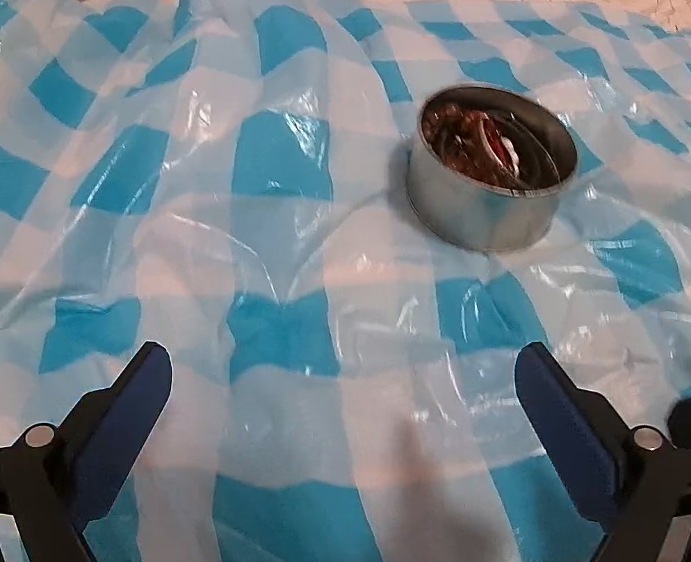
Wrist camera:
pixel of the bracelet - Not in view.
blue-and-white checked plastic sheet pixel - (80, 192)
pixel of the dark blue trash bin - Not found.
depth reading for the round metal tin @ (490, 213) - 0.209 metres.
